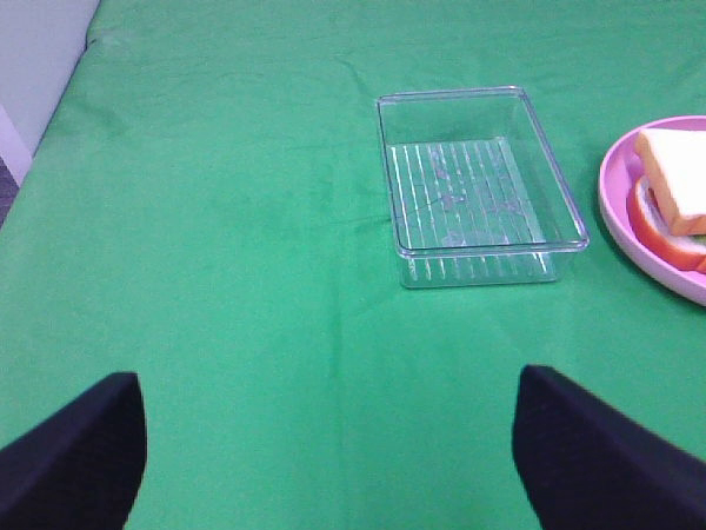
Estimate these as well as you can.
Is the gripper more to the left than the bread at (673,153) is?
Yes.
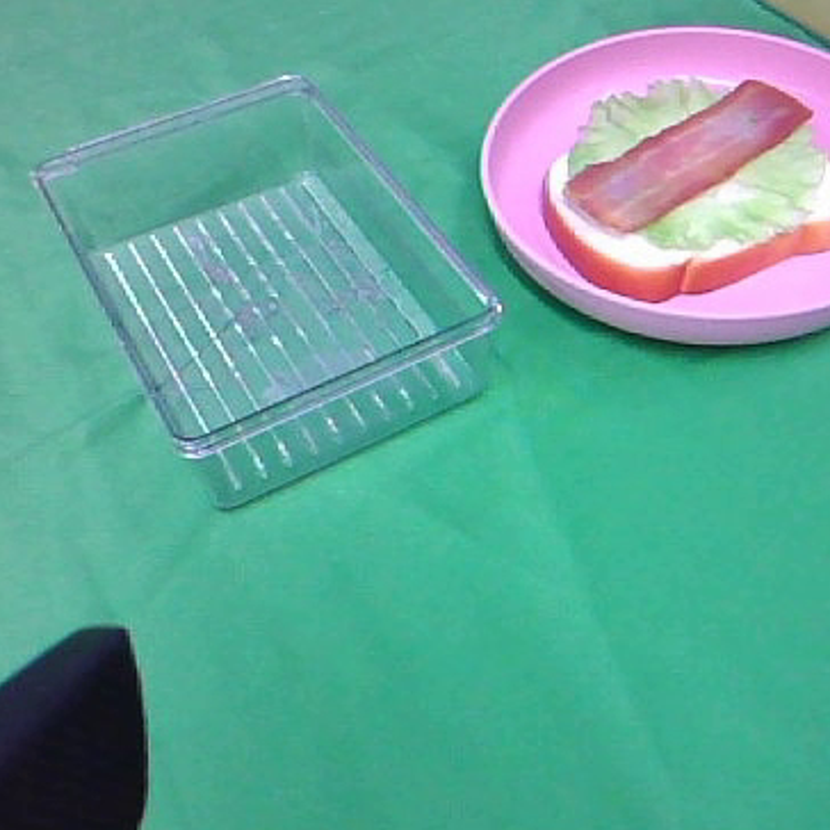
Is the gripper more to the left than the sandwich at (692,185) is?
Yes.
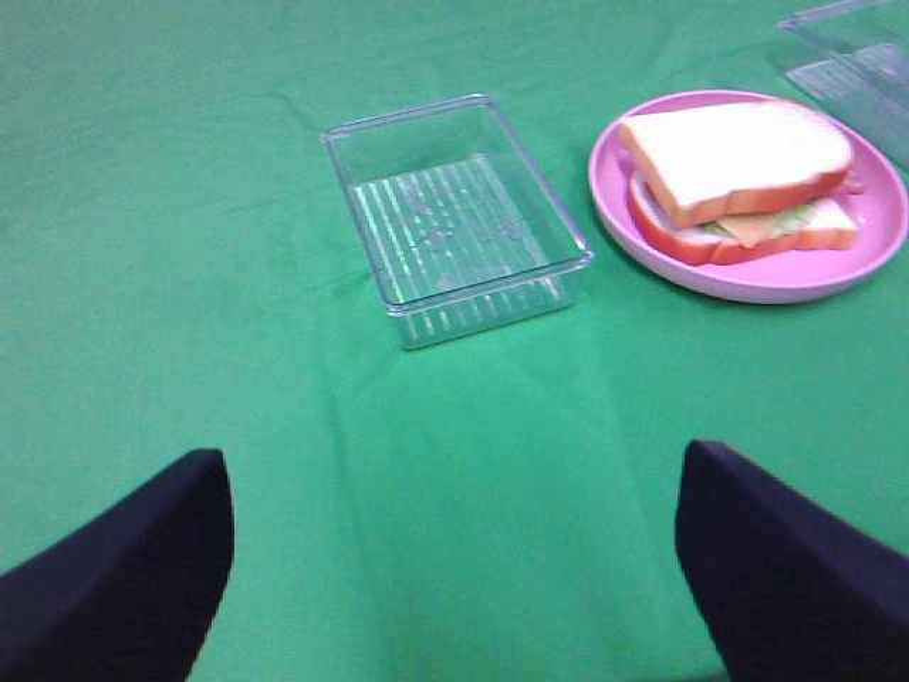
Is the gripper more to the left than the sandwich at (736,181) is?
Yes.
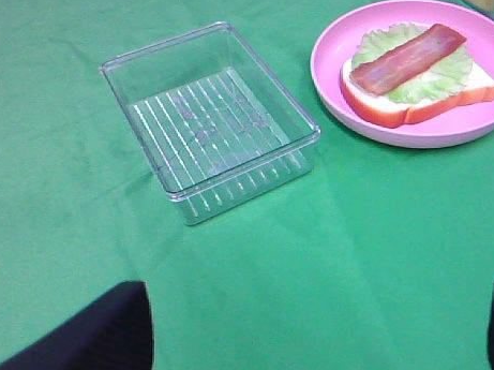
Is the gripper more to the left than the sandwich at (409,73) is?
Yes.
